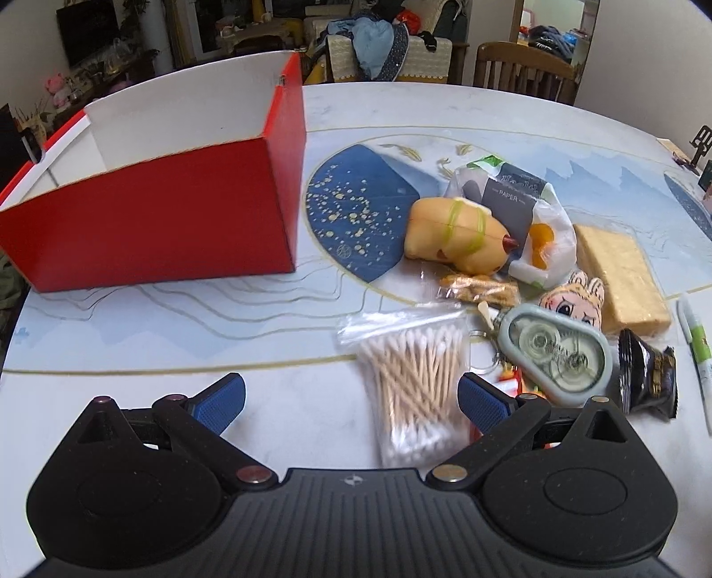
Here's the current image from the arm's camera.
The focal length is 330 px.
What's the spatial distance between the box @ (156,231) and the point at (559,419)? Roughly is fine.
22 cm.
In this photo, does the box @ (156,231) lie less than 30 cm from the point the shot was taken from?
Yes.
Give the depth of the point at (252,35) relative to the camera. Roughly is fine.
225 cm.
Depth of the point at (564,416) from the viewer? Roughly is fine.
8 cm.
Looking at this photo, what's the depth of the point at (588,390)? Roughly is fine.
16 cm.
Along the camera's depth axis, how much farther is the point at (108,254) than the point at (559,419)? Roughly is fine.
11 cm.
